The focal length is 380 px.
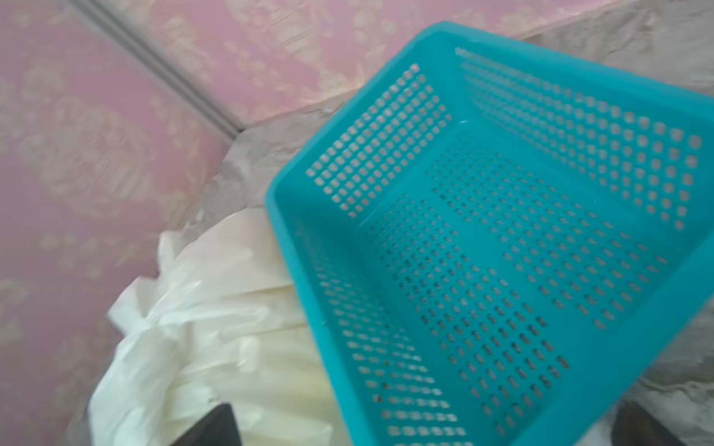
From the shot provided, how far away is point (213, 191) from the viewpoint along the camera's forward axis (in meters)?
0.796

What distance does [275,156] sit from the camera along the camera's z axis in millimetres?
713

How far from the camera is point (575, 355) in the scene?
0.819ft

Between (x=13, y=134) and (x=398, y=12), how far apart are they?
2.025ft

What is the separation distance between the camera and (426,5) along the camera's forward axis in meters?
0.512

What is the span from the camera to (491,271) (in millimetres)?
326

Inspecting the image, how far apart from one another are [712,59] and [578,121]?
160mm

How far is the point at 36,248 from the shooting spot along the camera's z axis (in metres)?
0.696

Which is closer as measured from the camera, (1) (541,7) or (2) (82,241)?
(1) (541,7)

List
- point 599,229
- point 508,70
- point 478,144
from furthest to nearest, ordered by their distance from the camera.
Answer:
point 478,144
point 508,70
point 599,229

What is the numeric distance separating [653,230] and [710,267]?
0.131m

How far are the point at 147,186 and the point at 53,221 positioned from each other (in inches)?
5.83

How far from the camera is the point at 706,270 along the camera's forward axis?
142 mm

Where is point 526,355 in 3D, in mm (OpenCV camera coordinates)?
(128, 93, 271)

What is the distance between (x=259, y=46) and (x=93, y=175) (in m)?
0.358

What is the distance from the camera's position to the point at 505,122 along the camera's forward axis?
366mm

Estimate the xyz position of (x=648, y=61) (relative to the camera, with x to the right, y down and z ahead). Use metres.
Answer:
(0.287, -0.150, 0.326)

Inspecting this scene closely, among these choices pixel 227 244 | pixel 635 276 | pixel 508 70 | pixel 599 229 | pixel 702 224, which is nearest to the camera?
pixel 702 224

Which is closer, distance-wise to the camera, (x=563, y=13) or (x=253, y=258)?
(x=253, y=258)

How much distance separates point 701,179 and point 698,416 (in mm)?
130

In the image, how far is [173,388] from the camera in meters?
0.295

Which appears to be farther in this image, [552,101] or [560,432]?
[552,101]

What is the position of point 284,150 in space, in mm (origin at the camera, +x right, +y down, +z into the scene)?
(-122, -122, 704)
